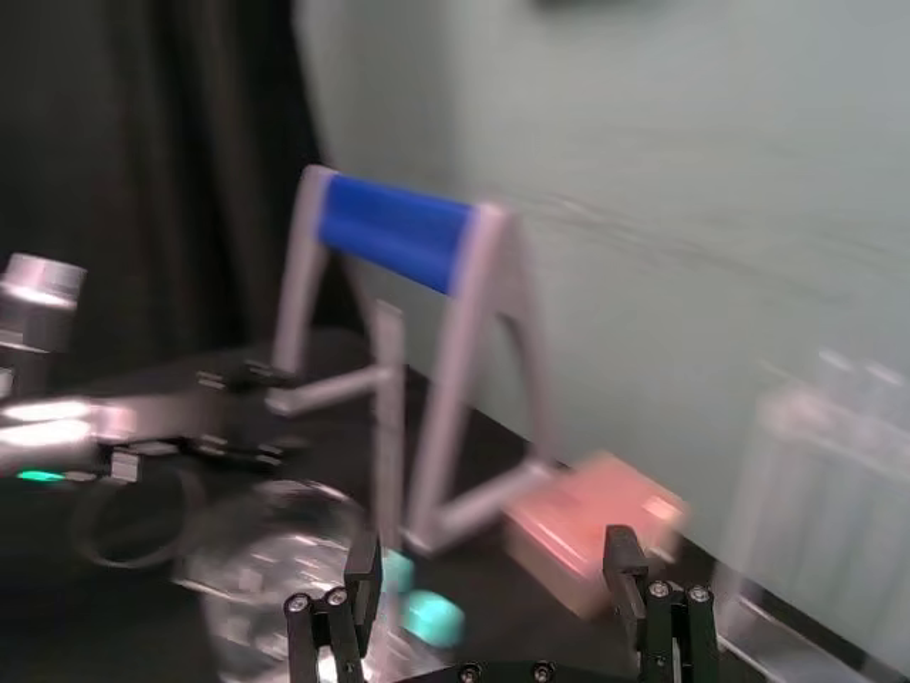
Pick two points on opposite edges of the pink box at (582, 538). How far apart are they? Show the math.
Real span ≈ 12.5 cm
Opposite edges: (532, 574), (658, 485)
Apparent span = √((658 − 532)² + (574 − 485)²) = 154 px
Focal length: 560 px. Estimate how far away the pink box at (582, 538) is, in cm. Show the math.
Depth = focal length × real span ÷ apparent span = 560 × 12.5 ÷ 154 = 45.5 cm
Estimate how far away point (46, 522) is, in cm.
49.4
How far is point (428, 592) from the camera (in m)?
0.432
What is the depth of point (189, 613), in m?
0.407
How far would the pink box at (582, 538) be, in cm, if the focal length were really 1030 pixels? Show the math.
Depth = focal length × real span ÷ apparent span = 1030 × 12.5 ÷ 154 = 83.6 cm
